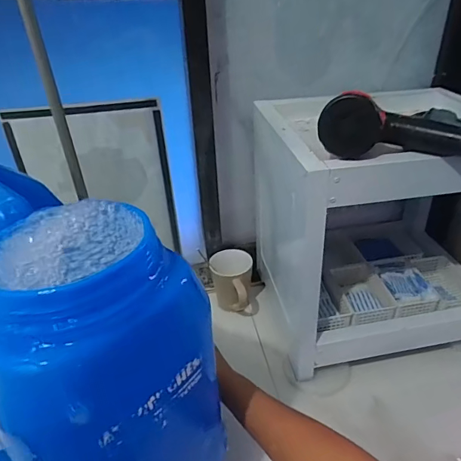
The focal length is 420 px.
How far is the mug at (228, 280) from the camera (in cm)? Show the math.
Edges: (231, 248), (231, 311)
Physical size ≈ 11.7 cm
Apparent size = 311 - 248 = 63 px
Distance from the camera = focal length · physical size / apparent size = 420 · 11.7 / 63 = 78.0 cm
